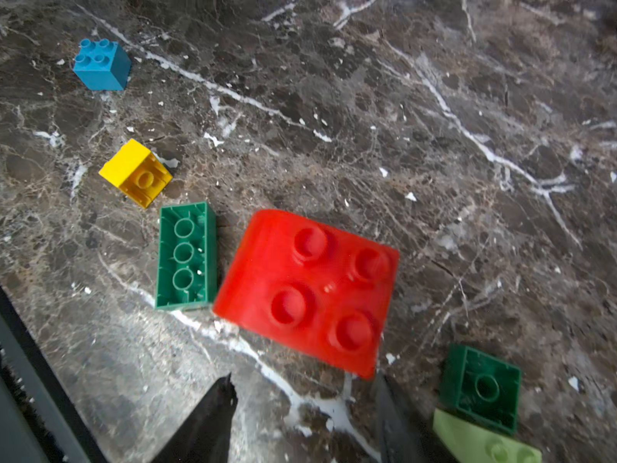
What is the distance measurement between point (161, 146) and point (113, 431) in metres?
0.190

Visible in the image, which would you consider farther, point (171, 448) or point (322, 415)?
point (322, 415)

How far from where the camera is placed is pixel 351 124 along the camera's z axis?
0.226 meters

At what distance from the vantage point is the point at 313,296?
0.066 metres

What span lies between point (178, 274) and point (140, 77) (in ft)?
0.623

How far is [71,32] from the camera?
0.255m

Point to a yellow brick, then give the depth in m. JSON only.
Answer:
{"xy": [136, 172], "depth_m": 0.176}

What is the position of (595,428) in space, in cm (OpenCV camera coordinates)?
(17.4, 11.1, 15.8)

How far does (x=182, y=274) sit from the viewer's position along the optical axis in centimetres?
16.3

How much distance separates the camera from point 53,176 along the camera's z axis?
205 mm

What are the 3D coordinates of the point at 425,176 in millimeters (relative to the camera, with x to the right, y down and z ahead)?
(94, -40, 211)

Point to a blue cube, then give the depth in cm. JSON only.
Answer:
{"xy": [103, 66], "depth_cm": 21.6}

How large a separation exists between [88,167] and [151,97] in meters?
0.077

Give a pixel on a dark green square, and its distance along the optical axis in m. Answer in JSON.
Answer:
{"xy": [479, 386], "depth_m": 0.148}

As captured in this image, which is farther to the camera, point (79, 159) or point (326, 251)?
point (79, 159)

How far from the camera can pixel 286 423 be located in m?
0.155

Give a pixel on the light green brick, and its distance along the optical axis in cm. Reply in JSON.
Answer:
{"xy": [487, 440], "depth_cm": 13.8}

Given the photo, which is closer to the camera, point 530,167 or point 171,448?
point 171,448

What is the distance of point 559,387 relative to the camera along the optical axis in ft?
0.542

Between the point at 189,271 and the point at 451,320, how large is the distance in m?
0.175

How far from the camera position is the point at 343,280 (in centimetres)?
6.7
